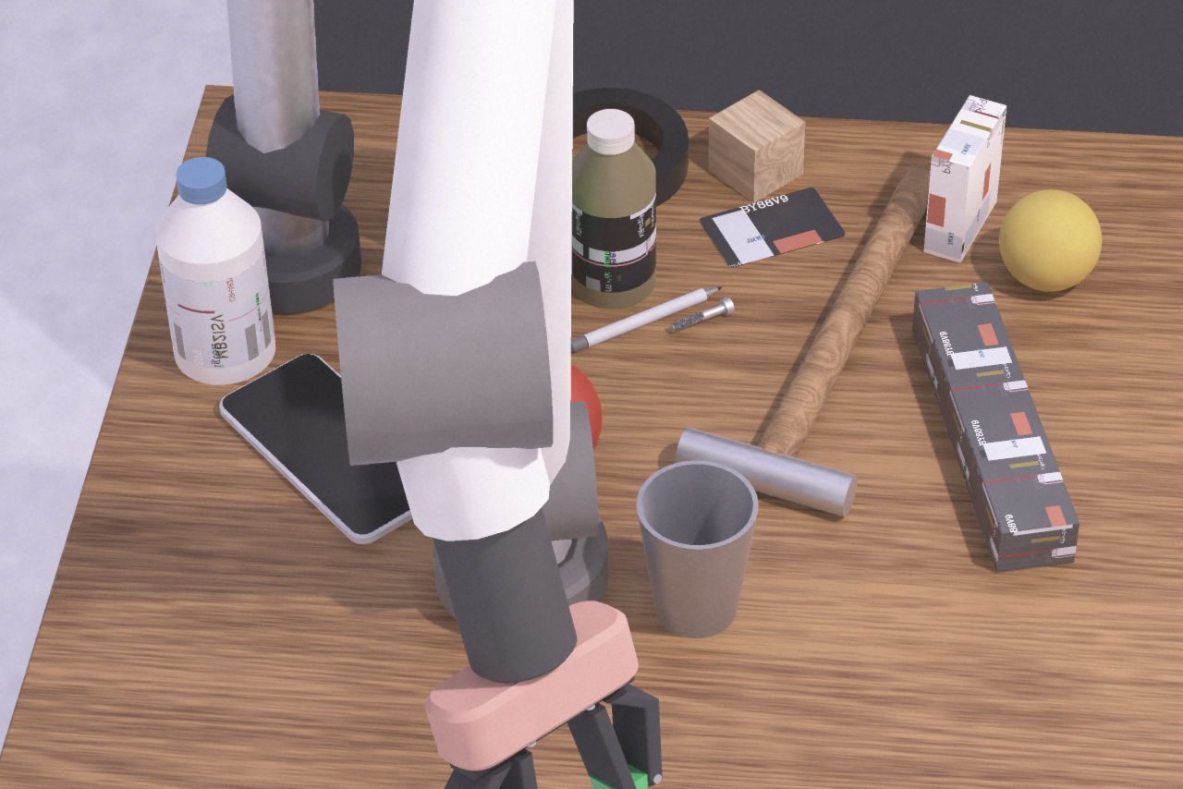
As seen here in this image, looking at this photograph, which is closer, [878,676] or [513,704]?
[513,704]

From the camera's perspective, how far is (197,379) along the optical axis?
6.407ft

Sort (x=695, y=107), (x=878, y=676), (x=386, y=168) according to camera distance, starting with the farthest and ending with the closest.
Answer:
(x=695, y=107)
(x=386, y=168)
(x=878, y=676)

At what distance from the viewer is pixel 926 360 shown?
1945 mm

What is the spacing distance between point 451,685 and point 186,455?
0.598 meters

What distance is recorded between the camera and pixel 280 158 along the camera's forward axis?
1.923 metres

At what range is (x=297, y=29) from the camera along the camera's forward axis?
1874 mm

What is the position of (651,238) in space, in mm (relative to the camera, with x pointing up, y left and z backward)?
(101, -39, -1973)

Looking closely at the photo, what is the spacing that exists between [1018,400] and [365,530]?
41.1cm

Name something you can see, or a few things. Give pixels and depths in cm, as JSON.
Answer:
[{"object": "box", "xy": [964, 178], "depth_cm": 197.2}, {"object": "bottle", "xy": [613, 215], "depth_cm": 193.9}]

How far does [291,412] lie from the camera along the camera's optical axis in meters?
1.921

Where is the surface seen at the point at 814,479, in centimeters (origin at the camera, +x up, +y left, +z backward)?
(-5.2, -13.6, -184.9)

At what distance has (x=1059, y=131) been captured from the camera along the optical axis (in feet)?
6.952

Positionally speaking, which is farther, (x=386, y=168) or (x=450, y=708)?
(x=386, y=168)

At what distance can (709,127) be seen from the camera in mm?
2068

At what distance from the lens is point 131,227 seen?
3.412 m

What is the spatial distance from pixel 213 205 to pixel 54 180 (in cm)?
164.9

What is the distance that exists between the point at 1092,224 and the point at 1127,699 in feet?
1.176
